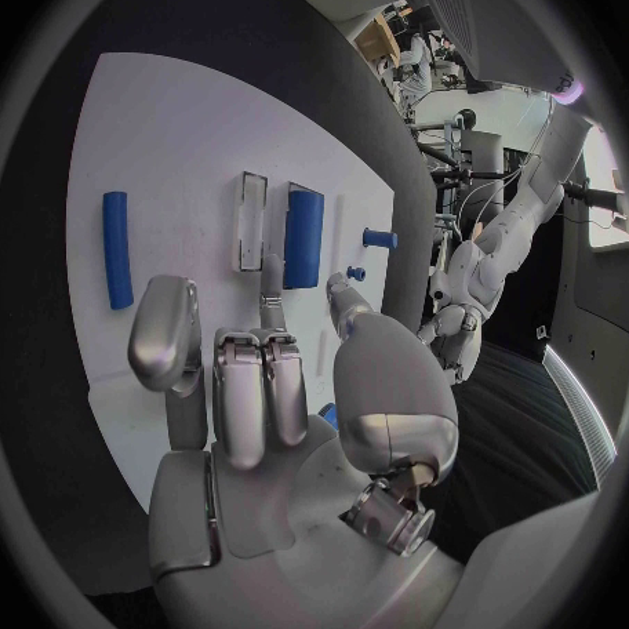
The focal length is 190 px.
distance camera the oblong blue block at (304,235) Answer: 5.1 in
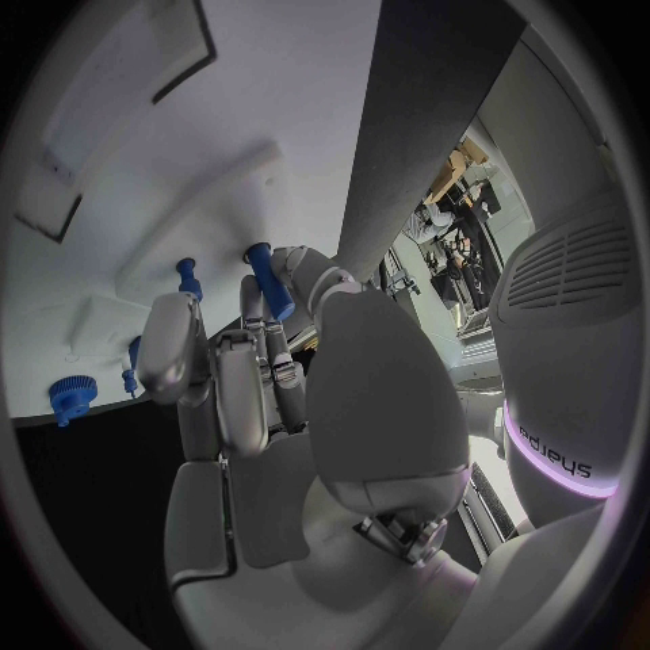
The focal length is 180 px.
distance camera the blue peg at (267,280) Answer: 4.4 in
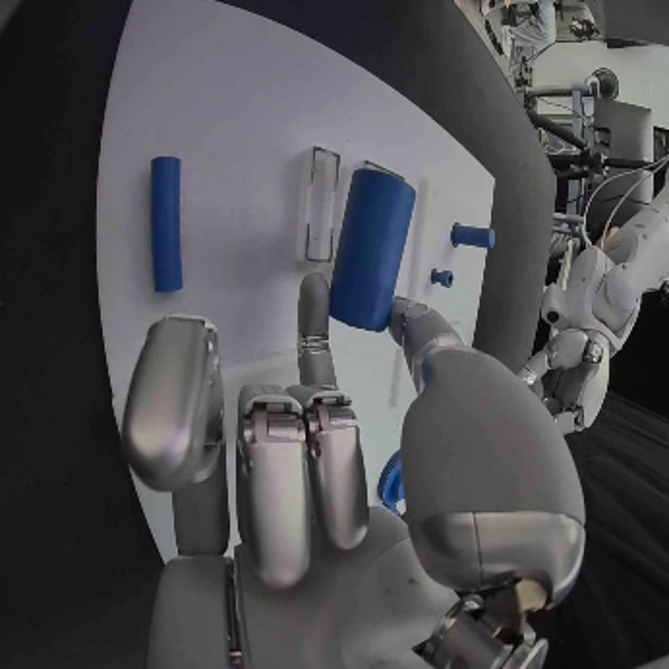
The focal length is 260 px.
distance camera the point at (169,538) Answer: 5.4 in
